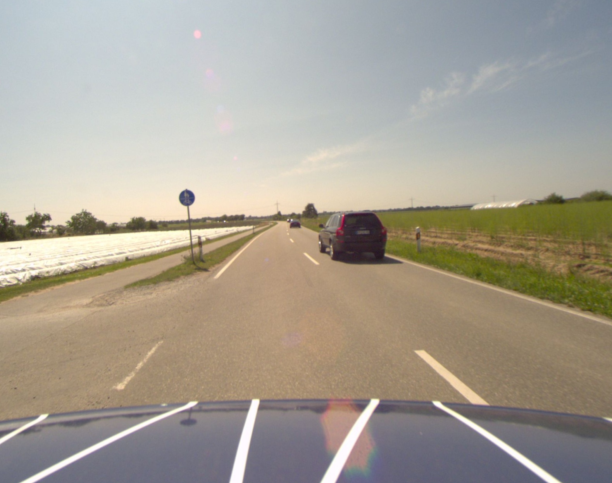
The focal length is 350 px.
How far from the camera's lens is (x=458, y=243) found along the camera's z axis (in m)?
18.2

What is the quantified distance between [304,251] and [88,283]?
9.84 metres

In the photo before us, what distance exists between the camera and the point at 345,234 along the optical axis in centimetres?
1077

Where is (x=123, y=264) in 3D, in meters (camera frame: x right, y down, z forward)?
(-9.54, 1.22, 17.17)

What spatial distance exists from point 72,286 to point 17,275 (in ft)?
21.8

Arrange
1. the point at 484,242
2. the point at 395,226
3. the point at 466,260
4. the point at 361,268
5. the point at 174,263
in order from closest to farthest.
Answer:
the point at 395,226
the point at 361,268
the point at 466,260
the point at 174,263
the point at 484,242

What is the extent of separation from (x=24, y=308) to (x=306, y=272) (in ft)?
24.7

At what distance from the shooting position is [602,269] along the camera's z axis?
410 inches

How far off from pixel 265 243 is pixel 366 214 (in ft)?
45.1

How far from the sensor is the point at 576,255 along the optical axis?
46.2 feet

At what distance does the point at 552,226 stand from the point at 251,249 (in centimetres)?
1435

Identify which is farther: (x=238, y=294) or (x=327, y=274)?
(x=327, y=274)

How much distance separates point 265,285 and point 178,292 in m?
2.20

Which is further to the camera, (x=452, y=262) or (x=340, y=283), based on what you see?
(x=452, y=262)

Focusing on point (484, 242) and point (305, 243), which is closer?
point (484, 242)

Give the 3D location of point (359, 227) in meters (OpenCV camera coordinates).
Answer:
(1.40, -0.41, 10.28)

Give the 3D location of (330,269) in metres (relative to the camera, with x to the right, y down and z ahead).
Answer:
(0.69, 0.87, 11.77)

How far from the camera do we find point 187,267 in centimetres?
1269

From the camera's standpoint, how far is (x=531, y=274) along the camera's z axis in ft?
33.2

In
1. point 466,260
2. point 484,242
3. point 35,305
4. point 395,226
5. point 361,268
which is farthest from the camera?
point 484,242

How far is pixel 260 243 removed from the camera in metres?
24.0

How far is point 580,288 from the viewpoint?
8755 millimetres

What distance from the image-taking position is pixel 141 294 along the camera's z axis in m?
8.34
